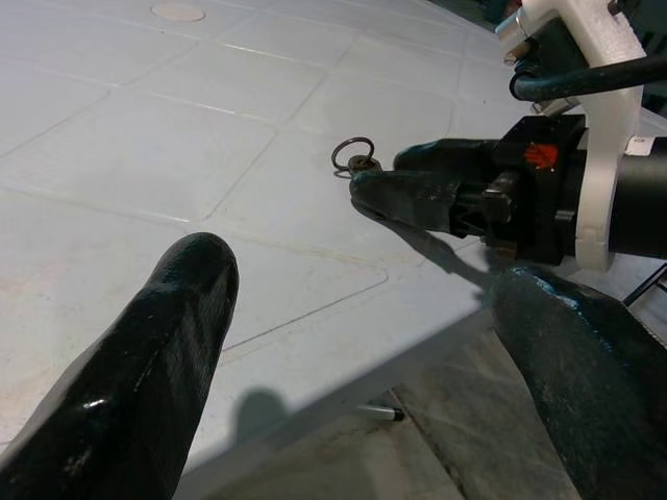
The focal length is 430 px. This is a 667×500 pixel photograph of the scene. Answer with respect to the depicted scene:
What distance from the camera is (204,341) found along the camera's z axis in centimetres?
8.0

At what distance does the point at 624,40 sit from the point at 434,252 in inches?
4.34

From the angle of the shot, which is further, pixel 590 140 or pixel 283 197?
pixel 283 197

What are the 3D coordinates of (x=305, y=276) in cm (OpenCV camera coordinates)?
(-1.4, 1.2, 18.6)

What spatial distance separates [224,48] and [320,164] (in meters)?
0.167

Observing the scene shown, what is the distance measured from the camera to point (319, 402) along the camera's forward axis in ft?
0.490

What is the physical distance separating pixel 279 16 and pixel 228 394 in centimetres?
38.8

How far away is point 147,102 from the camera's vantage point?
26.3 cm

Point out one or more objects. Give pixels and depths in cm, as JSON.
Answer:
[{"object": "keys", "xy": [354, 156], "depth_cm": 24.8}]

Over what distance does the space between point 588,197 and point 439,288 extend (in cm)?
7.2

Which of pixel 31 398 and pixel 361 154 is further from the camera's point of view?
pixel 361 154

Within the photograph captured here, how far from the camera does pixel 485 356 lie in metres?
1.014

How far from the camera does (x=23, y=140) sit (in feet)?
0.713

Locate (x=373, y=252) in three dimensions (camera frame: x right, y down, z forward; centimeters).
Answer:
(1.7, 0.1, 20.2)

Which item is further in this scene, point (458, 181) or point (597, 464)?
point (458, 181)

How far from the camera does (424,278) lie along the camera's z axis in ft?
0.643

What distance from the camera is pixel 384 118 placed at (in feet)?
0.981

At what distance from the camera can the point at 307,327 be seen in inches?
6.61
